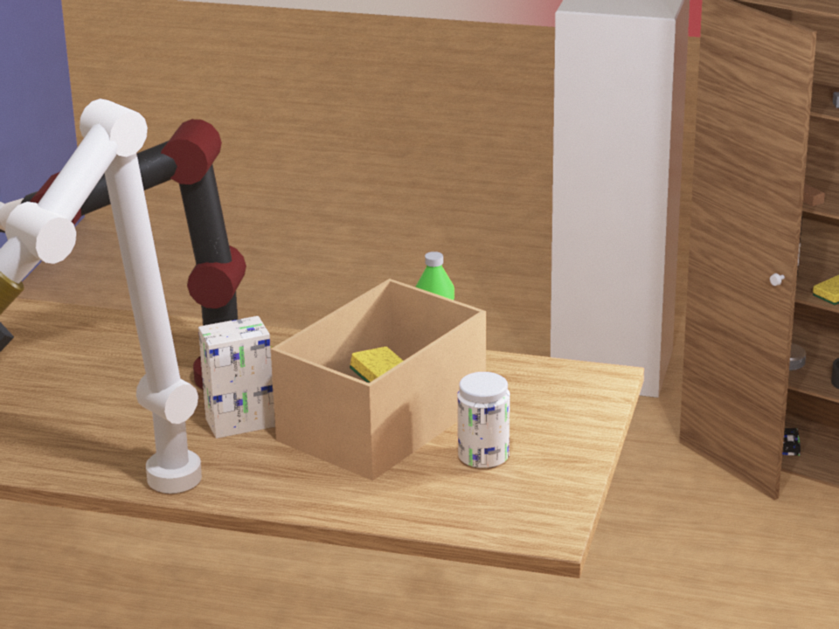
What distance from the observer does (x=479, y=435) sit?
3025 millimetres

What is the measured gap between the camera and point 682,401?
4838 mm

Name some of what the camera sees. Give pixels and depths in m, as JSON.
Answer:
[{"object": "jar", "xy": [483, 420], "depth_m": 3.012}]

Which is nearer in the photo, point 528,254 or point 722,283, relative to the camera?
point 722,283

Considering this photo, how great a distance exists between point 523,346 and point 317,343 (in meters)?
2.256

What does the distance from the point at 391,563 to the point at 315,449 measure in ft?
4.675

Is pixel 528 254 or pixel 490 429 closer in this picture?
pixel 490 429

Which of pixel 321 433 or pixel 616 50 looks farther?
pixel 616 50

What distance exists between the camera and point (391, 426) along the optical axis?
9.952 ft

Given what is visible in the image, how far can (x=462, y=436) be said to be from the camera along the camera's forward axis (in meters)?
3.045

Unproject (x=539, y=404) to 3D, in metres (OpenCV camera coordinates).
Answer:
(0.199, 0.149, 3.232)

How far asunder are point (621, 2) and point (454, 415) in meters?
1.857

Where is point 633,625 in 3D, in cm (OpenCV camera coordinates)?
(46.5, 67.7, 424.5)

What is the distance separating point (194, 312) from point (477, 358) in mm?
2503

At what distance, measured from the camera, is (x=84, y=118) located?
272.2 cm

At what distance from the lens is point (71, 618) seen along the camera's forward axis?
14.114 ft

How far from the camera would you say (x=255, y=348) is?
3.104 meters

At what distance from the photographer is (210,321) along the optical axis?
324.0 cm
